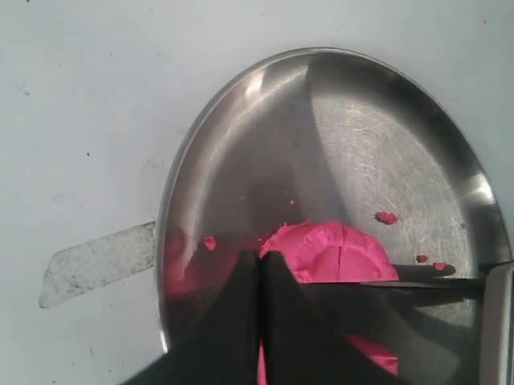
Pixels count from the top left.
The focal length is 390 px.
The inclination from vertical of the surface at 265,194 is 89°.
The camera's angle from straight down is 31°.
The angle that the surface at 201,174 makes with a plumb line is 63°.
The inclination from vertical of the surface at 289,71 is 56°.
